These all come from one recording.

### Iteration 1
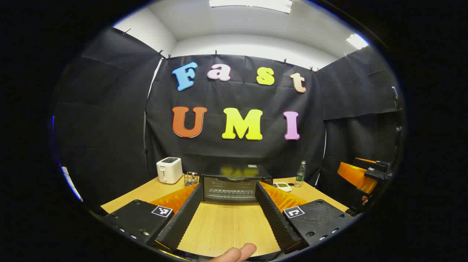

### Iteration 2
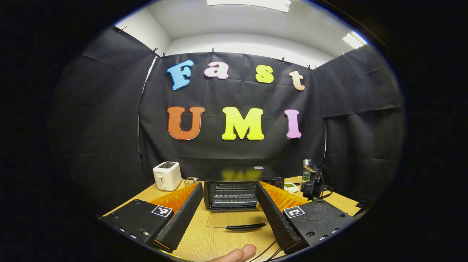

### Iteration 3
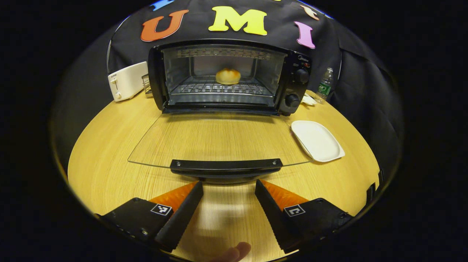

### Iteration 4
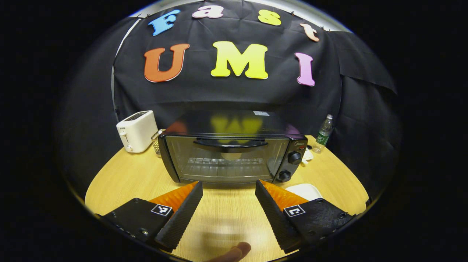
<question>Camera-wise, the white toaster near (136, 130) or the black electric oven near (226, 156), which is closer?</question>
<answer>black electric oven</answer>
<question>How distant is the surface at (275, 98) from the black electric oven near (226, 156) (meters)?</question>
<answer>0.551</answer>
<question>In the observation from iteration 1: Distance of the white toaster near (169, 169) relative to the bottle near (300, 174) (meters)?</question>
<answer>0.808</answer>
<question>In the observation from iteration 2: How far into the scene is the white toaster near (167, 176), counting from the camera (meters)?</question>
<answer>0.505</answer>
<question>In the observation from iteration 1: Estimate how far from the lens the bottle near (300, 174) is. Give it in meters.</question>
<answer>0.614</answer>
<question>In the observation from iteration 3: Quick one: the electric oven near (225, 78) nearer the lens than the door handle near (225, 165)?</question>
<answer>no</answer>
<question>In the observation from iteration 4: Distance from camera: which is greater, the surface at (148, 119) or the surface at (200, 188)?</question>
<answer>surface at (148, 119)</answer>
